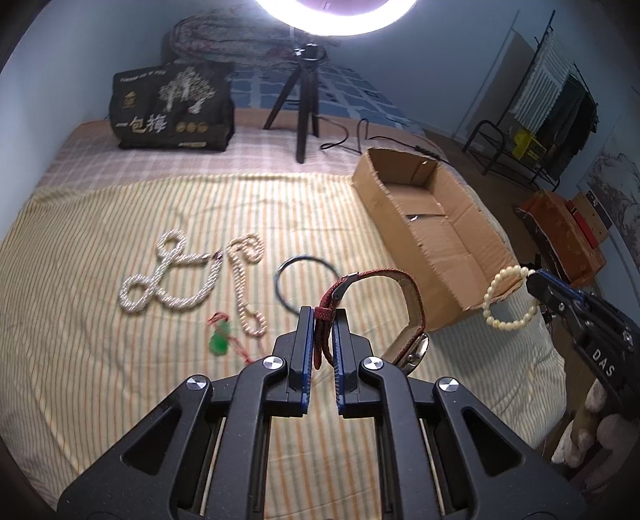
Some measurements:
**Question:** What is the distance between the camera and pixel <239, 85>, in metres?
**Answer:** 0.613 metres

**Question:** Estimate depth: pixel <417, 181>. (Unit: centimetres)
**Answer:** 41.3 centimetres

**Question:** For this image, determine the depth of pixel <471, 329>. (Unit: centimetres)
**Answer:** 26.5 centimetres

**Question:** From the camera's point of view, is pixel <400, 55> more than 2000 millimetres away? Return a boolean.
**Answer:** false

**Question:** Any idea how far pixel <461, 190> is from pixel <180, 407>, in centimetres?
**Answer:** 43.3 centimetres

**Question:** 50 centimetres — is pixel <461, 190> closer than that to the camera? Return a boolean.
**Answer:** true

